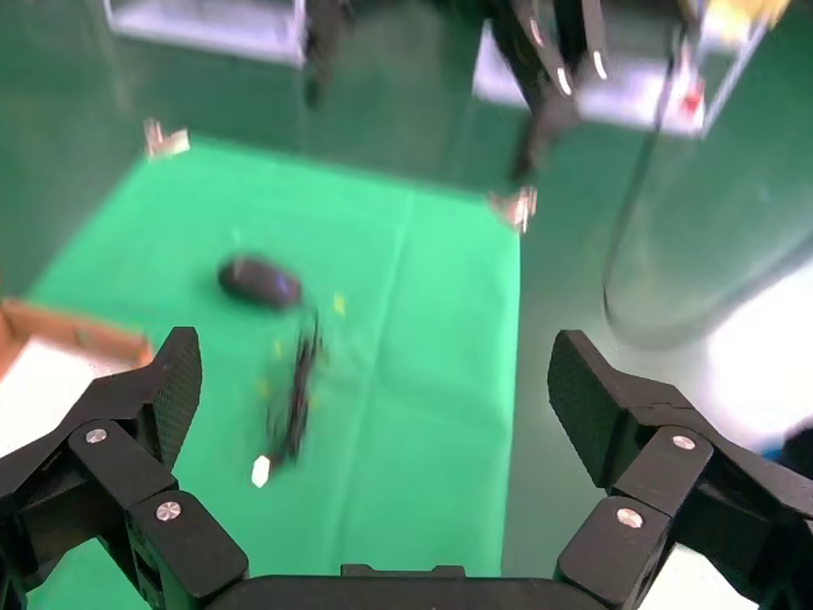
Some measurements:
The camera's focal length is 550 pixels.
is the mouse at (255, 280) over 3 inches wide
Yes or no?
No
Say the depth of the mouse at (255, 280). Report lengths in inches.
Approx. 24.9 inches
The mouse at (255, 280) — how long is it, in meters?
Approx. 0.100 meters
